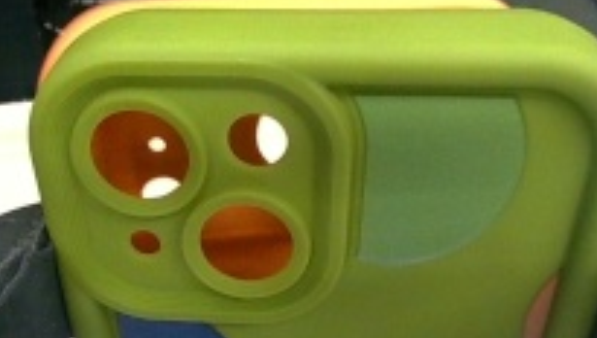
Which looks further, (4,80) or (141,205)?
(4,80)

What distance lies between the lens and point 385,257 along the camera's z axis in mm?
79

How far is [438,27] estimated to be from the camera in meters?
0.073

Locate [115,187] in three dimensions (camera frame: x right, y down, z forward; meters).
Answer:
(-0.022, 0.002, 0.074)

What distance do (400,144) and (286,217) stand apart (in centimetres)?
1.6

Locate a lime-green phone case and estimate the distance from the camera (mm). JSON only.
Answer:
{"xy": [342, 287], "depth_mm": 80}

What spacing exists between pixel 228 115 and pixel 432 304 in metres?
0.036

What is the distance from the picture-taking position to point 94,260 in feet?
0.256

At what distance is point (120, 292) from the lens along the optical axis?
0.079 m

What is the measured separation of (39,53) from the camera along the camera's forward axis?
1.190 metres

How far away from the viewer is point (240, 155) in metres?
0.074

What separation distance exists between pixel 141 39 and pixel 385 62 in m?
0.027

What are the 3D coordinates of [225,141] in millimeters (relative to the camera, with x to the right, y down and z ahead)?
(-8, -3, 73)

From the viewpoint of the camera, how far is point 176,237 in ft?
0.254

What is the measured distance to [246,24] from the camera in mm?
74

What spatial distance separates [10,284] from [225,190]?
2.7cm

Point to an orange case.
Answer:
(269, 1)

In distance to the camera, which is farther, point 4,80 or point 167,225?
point 4,80
